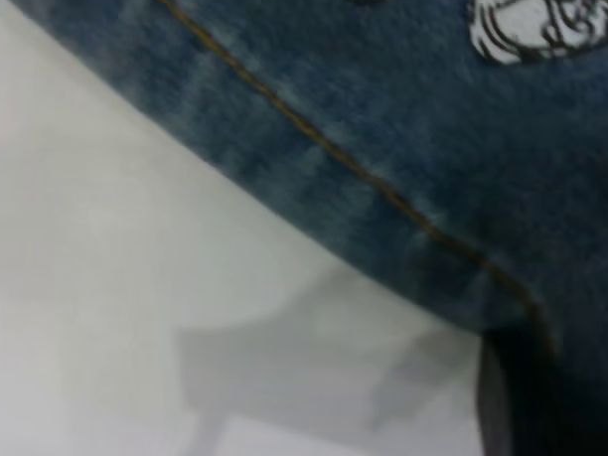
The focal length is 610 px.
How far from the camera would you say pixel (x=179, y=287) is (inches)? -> 5.5 inches
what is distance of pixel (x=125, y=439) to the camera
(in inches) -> 6.1 inches
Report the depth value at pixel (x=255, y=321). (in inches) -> 5.5 inches
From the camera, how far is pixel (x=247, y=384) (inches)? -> 5.7 inches
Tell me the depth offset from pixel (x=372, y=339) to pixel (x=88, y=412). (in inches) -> 0.8 inches
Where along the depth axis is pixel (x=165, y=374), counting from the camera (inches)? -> 5.8 inches
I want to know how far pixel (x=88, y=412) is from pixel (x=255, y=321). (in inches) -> 2.1 inches
